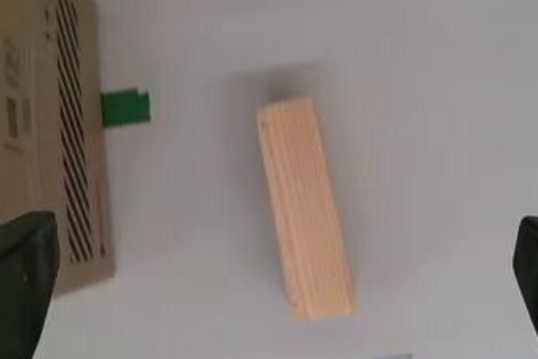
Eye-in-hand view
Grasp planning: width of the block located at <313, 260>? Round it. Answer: Around 3 centimetres
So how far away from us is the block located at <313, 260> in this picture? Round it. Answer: Around 35 centimetres
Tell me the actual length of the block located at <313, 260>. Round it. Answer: Around 12 centimetres
